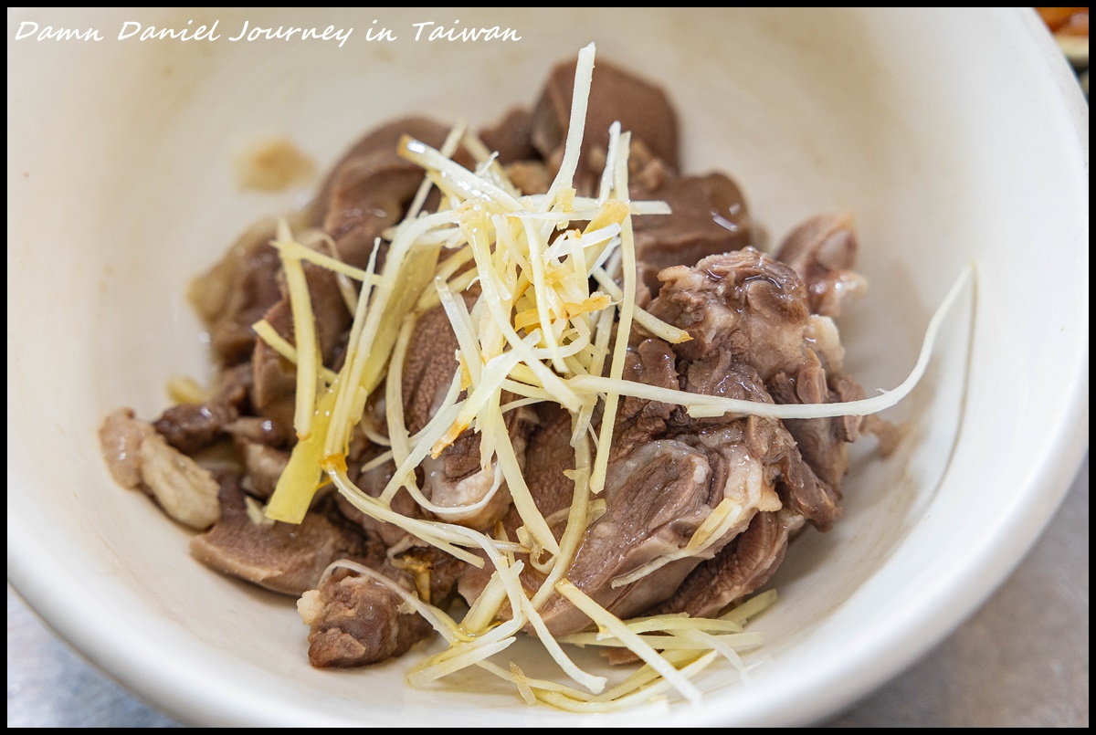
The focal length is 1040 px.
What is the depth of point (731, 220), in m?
0.174
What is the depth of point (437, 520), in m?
0.143
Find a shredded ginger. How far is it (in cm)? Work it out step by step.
Pixel: (520, 362)
Edge pixels: (432, 148), (607, 707)
Size in the image = √((607 - 432)² + (707 - 148)²) = 586 px
Actual size ≈ 7.8 cm
Distance from the camera = focal length × actual size / size in the image = 1040 × 7.8 / 586 = 13.8 cm
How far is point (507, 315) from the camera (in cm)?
13.5
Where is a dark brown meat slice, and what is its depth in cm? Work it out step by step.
Pixel: (663, 488)
Edge pixels: (469, 599), (765, 395)
Size in the image = √((765 - 469)² + (599 - 395)²) = 359 px
Actual size ≈ 4.7 cm
Distance from the camera = focal length × actual size / size in the image = 1040 × 4.7 / 359 = 13.6 cm
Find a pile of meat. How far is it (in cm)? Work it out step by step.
Pixel: (648, 440)
Edge pixels: (117, 478), (835, 336)
Size in the image = √((835 - 117)² + (478 - 336)²) = 732 px
Actual size ≈ 10.3 cm
Distance from the camera = focal length × actual size / size in the image = 1040 × 10.3 / 732 = 14.6 cm
